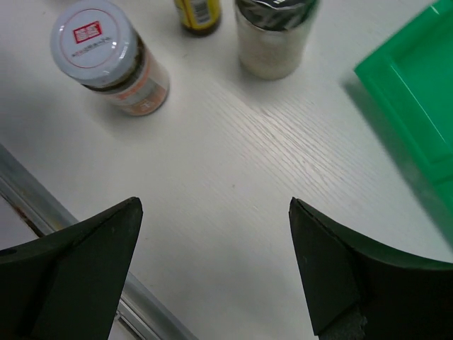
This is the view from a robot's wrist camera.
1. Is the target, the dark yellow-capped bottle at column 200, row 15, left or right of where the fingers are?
Left
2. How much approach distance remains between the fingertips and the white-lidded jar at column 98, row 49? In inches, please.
About 4.2 in
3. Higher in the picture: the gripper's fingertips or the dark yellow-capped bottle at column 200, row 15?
The dark yellow-capped bottle at column 200, row 15
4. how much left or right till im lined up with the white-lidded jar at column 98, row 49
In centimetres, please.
8.5 cm to the left
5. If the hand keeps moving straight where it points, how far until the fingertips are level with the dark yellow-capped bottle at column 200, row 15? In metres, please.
About 0.194 m
